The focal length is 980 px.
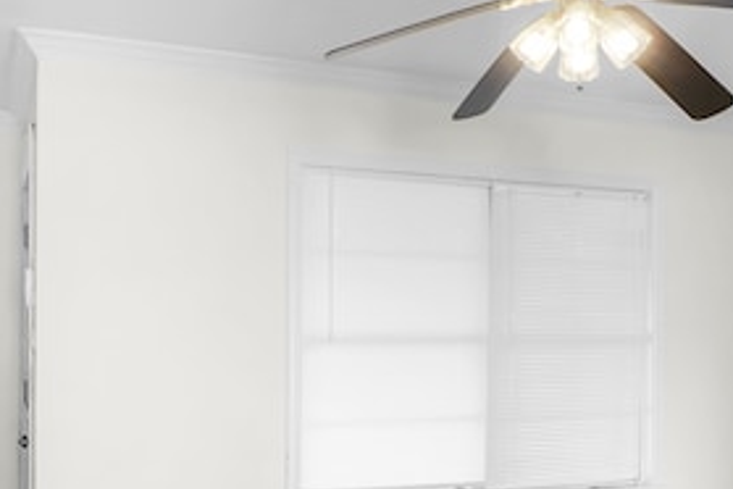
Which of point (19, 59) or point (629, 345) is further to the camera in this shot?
point (629, 345)

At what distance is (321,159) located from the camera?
4.28 m

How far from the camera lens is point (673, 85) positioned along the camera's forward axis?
273 cm

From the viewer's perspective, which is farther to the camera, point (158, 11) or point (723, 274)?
point (723, 274)

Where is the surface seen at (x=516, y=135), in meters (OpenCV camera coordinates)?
(0.71, -0.50, 4.65)

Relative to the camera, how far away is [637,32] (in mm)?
2502

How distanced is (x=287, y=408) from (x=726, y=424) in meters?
2.37

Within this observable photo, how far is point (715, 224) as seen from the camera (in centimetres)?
502

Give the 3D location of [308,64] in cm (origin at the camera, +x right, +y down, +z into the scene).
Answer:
(-23, -73, 422)

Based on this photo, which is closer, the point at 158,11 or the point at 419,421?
the point at 158,11

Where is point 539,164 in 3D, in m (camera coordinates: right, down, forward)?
(0.82, -0.37, 4.67)

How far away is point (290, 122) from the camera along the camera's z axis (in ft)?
13.9

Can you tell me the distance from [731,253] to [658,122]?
2.63 ft

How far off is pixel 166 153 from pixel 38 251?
0.63m

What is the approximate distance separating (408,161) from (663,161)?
1402 mm

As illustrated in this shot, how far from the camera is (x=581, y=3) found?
8.08 ft

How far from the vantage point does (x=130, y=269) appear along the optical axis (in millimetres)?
3946

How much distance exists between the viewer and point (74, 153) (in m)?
3.92

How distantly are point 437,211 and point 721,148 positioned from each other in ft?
5.46

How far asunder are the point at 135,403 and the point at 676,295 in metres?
2.71

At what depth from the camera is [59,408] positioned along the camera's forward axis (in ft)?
12.5
